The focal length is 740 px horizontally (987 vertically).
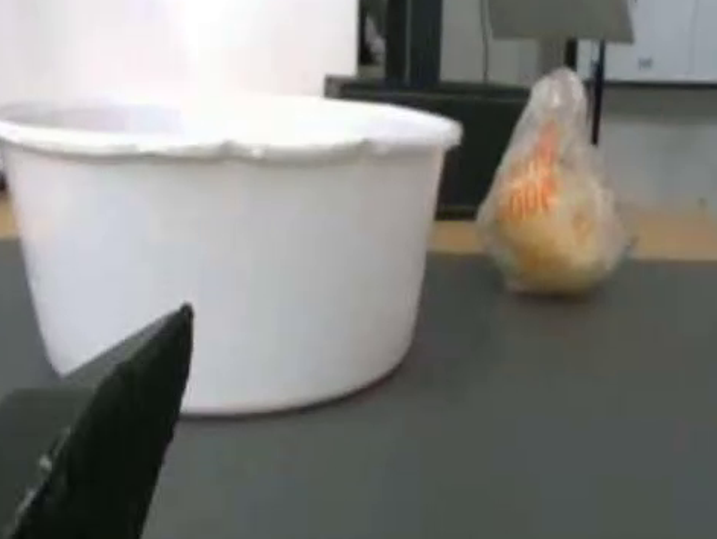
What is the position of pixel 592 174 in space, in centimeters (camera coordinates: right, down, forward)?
(15.3, -4.7, 47.6)

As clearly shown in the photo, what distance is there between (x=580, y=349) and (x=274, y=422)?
0.190m

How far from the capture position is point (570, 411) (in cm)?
34.9

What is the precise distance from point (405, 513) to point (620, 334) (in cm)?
22.7

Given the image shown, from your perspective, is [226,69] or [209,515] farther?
[226,69]

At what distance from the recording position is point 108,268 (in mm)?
313

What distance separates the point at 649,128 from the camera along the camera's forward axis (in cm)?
302.1

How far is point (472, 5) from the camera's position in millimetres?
2851

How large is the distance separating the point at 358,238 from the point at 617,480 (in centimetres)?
13.4

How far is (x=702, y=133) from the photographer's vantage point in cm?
302.5

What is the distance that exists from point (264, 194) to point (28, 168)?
0.099 meters

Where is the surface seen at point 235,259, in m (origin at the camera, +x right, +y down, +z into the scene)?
(-0.050, -0.003, 0.308)

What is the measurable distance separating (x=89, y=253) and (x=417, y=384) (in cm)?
16.0

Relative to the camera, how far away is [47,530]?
87 mm

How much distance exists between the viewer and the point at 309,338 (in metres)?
0.329

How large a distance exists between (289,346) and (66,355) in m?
0.104

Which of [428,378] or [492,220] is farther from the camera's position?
[492,220]

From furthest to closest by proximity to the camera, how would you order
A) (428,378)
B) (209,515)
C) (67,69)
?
(67,69), (428,378), (209,515)

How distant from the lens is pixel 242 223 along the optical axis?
303mm

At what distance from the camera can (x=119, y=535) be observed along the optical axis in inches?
4.12

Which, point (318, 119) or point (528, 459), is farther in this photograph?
point (318, 119)

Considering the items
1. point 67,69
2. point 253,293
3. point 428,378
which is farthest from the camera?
point 67,69

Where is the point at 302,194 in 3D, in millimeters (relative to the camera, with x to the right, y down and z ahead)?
(-22, -23, 306)
